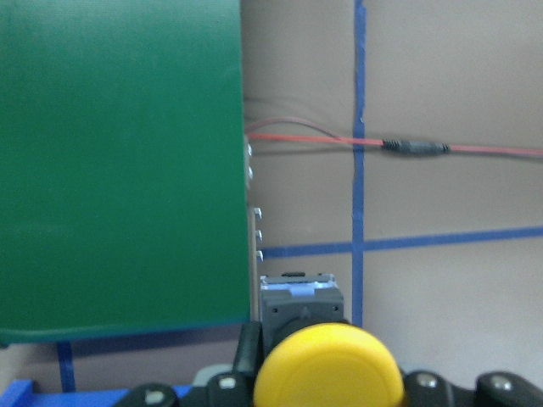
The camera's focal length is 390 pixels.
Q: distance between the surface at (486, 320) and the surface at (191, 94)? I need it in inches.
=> approximately 12.8 inches
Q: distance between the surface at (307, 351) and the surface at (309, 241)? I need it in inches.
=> approximately 8.4 inches
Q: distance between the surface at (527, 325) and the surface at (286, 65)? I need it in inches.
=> approximately 12.7 inches
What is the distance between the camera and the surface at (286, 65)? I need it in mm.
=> approximately 304 millimetres
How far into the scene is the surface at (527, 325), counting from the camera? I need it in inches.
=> approximately 14.5 inches
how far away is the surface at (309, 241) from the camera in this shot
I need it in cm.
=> approximately 32.4 centimetres
